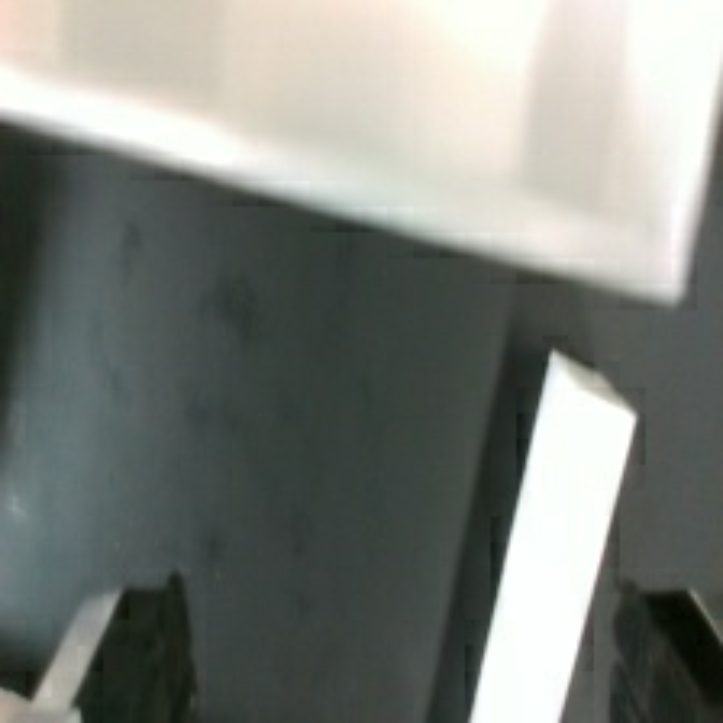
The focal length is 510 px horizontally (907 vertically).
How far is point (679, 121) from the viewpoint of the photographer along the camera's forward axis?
192 mm

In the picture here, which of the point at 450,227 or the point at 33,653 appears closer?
the point at 450,227

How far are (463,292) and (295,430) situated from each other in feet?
0.247

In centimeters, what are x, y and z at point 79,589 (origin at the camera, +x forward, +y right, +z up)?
(22.2, -12.5, -5.7)

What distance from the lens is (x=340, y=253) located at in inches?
7.87

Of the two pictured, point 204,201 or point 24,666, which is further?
point 24,666

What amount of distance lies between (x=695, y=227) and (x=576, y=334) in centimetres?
5.0

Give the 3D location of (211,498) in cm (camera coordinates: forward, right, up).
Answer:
(21.6, -6.6, -3.4)

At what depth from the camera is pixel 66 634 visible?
225mm

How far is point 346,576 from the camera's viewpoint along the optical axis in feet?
0.721

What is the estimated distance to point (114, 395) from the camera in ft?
0.687

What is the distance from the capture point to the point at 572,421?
0.181 meters

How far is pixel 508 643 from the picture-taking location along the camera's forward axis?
0.657 feet

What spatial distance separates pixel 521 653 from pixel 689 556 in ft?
0.271

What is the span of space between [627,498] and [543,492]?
44mm

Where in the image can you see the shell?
[356,130]

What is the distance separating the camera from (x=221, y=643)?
22.6cm
